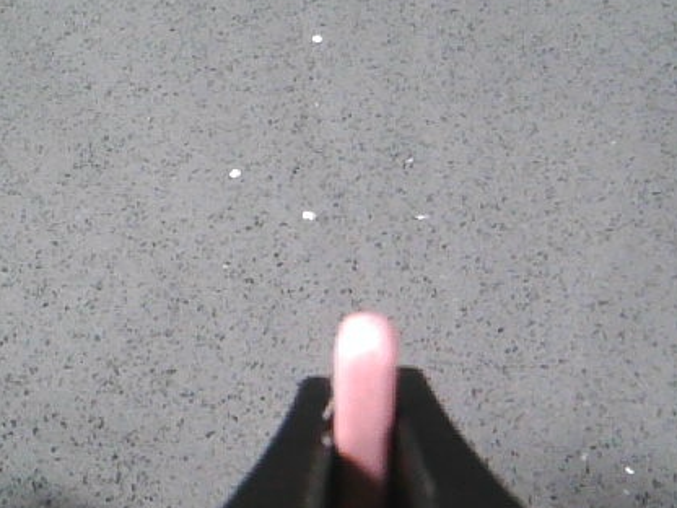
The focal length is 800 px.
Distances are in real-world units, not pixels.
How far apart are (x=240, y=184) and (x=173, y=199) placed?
0.032 meters

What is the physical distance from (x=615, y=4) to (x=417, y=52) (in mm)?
106

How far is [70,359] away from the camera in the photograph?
0.344 m

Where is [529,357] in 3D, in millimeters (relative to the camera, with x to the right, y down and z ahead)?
(75, 40, 315)

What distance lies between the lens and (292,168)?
0.382m

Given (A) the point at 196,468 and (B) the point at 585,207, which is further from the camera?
(B) the point at 585,207

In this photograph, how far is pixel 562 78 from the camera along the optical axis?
388 millimetres

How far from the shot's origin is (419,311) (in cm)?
33.2

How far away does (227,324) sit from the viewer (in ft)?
1.121

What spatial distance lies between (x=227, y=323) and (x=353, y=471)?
0.825 feet

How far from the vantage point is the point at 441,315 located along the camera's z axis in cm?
33.0

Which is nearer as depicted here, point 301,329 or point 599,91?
point 301,329

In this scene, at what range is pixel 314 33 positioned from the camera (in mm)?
428

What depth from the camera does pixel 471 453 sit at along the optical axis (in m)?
0.089

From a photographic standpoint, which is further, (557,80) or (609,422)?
(557,80)

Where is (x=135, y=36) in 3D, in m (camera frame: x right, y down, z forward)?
(-0.113, -0.121, 0.447)

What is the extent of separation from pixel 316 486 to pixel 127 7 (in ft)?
1.409

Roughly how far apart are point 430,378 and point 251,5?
245 millimetres

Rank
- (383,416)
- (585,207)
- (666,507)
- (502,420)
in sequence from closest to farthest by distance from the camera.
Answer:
(383,416), (666,507), (502,420), (585,207)

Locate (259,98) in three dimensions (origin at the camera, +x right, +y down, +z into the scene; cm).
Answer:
(-4.1, -8.0, 40.9)

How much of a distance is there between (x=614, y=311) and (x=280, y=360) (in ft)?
0.445

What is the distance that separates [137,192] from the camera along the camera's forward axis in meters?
0.387

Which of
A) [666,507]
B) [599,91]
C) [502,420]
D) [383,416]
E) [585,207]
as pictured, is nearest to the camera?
[383,416]
